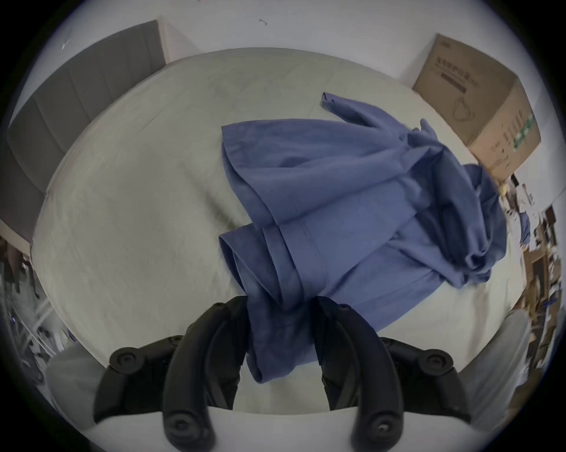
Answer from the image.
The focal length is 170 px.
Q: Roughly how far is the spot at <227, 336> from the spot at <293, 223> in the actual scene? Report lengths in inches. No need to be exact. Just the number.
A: 3
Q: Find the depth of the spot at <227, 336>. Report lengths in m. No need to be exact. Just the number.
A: 0.08
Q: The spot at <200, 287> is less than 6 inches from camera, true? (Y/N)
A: Y.
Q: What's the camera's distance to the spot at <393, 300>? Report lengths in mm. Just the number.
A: 136
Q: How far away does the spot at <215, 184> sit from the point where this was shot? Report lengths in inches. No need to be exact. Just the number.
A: 5
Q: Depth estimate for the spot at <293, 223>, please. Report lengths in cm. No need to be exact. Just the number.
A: 12
